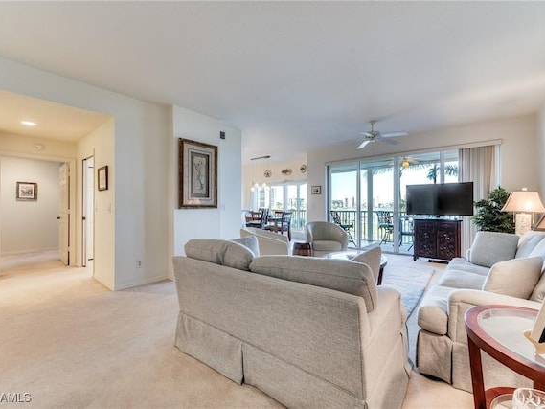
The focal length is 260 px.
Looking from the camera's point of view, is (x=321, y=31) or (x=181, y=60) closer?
(x=321, y=31)

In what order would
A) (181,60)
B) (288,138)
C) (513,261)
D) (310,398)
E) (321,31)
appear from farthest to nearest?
(288,138), (181,60), (321,31), (513,261), (310,398)

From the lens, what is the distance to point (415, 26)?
207 cm

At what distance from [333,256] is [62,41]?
11.6 ft

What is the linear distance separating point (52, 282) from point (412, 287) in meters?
5.02

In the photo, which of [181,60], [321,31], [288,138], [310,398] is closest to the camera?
[310,398]

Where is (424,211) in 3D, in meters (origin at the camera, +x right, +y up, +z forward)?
(2.97, -0.13, 5.06)

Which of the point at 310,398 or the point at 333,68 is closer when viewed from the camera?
the point at 310,398

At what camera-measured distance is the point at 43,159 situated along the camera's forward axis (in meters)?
4.41

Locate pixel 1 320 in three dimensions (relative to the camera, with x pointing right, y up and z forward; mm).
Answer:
(-2619, -1118, 2478)

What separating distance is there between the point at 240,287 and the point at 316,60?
229 cm

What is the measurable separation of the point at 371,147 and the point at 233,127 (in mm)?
3190

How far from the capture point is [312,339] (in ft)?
4.08

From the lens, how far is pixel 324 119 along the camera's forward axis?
4418 millimetres

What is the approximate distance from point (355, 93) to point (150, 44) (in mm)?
2415

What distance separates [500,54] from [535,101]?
1.93m

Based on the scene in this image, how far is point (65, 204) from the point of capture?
4.90m

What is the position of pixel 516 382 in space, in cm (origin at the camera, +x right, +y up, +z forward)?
(132, -96, 140)

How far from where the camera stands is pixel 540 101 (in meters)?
3.64

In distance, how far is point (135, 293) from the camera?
3249 millimetres

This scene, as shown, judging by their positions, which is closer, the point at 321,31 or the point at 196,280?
the point at 196,280

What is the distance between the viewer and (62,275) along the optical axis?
405 centimetres

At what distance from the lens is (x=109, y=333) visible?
2.24 metres
